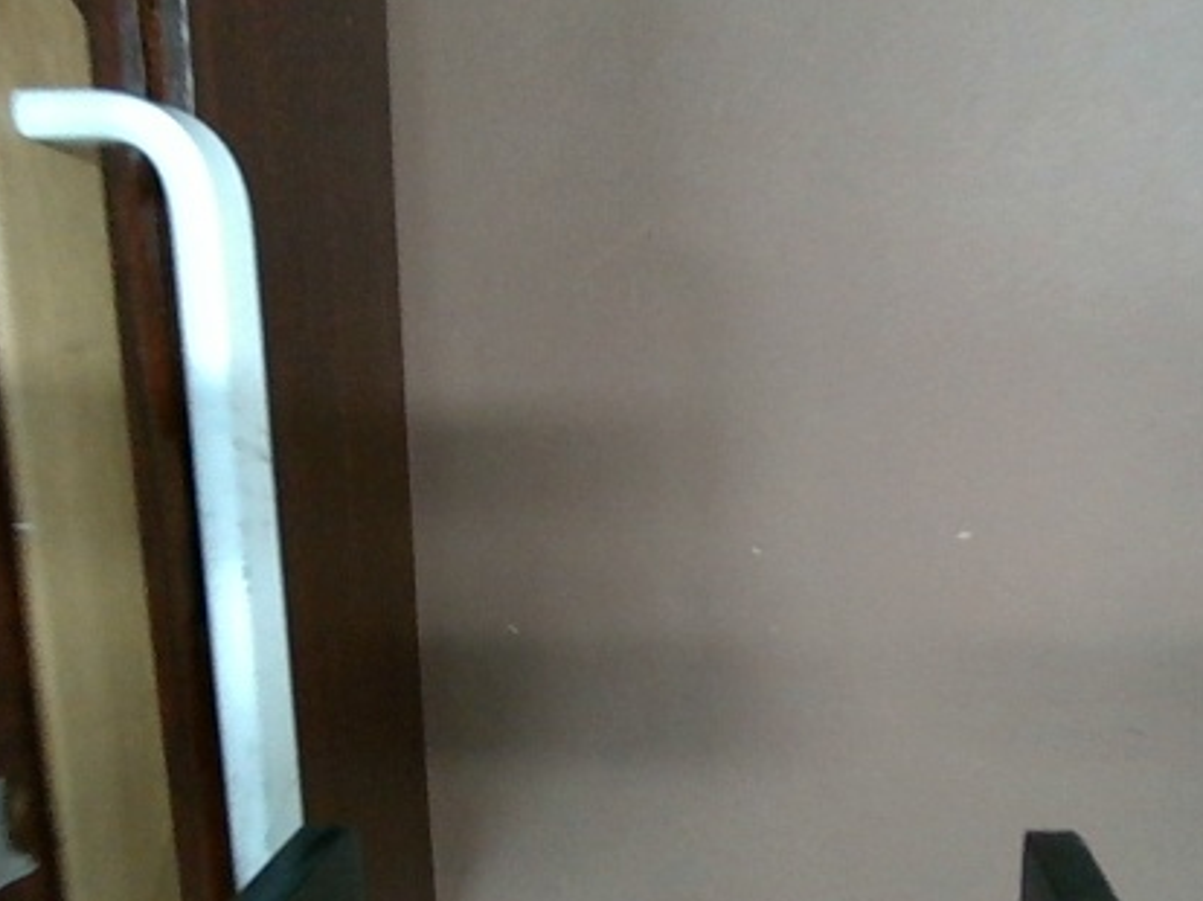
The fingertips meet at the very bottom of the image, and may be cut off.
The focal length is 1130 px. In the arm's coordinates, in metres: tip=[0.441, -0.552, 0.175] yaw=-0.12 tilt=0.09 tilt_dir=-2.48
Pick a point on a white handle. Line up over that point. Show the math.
White handle: pixel (207, 201)
Spot straight below the gripper: (768, 581)
Offset right in the image ~ -0.078 m
Offset up in the image ~ 0.102 m
Image right, in the arm's axes = (cos(yaw), sin(yaw)) = (cos(-0.12), sin(-0.12)) = (0.993, -0.120)
Image up, in the arm's axes = (-sin(yaw), cos(yaw)) = (0.120, 0.993)
Move = offset right * image right + offset up * image up = -0.078 * (0.993, -0.120) + 0.102 * (0.120, 0.993) = (-0.065, 0.111) m
Target = tip + move = (0.441, -0.552) + (-0.065, 0.111) = (0.376, -0.441) m
Length of the move = sqrt((-0.065)**2 + 0.111**2) = 0.129 m
Lined up before the move (within 0.02 m)? 0.129 >= 0.02, so no
